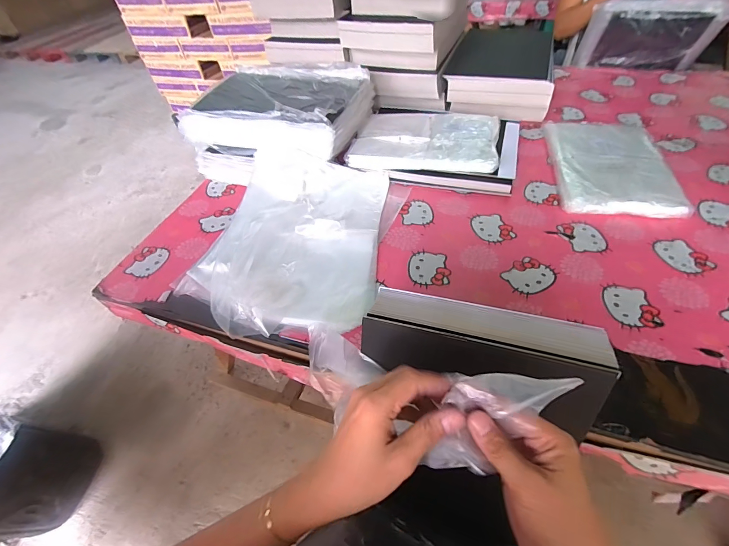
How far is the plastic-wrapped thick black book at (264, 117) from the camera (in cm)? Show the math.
Edge pixels: (180, 113), (371, 113)
Actual span ~ 47.4 cm
Span in the image = 371 - 180 = 191 px
Focal length ~ 340 px
Depth = focal length * actual span / span in the image = 340 * 47.4 / 191 = 84.4 cm
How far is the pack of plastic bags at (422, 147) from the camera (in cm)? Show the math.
Edge pixels: (348, 149), (498, 155)
Actual span ~ 35.9 cm
Span in the image = sqrt((498 - 348)**2 + (155 - 149)**2) = 150 px
Depth = focal length * actual span / span in the image = 340 * 35.9 / 150 = 81.4 cm
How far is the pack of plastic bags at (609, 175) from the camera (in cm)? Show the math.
Edge pixels: (545, 124), (691, 213)
Actual span ~ 37.6 cm
Span in the image = sqrt((691 - 545)**2 + (213 - 124)**2) = 171 px
Depth = focal length * actual span / span in the image = 340 * 37.6 / 171 = 74.8 cm
